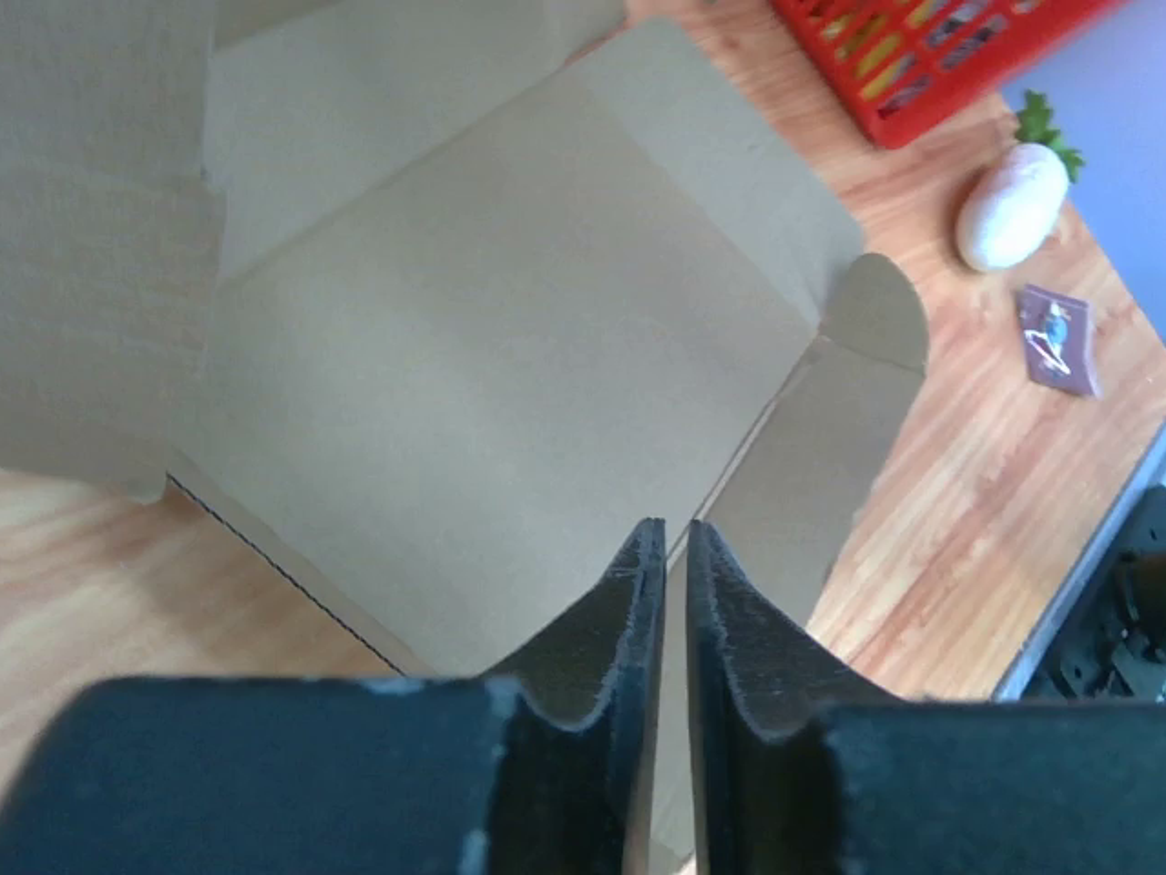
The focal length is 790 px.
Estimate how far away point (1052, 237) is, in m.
0.587
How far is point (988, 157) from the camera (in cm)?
57.4
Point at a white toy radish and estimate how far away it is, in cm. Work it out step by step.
Pixel: (1006, 217)
Edges: (987, 169), (1057, 208)
Span in pixels = √((1057 - 987)² + (208 - 169)²) = 80 px
Physical span ≈ 5.1 cm
Distance = focal length × physical span / span in pixels = 790 × 5.1 / 80 = 50.4 cm
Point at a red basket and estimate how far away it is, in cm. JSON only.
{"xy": [910, 55], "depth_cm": 44.3}
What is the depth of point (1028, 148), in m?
0.517
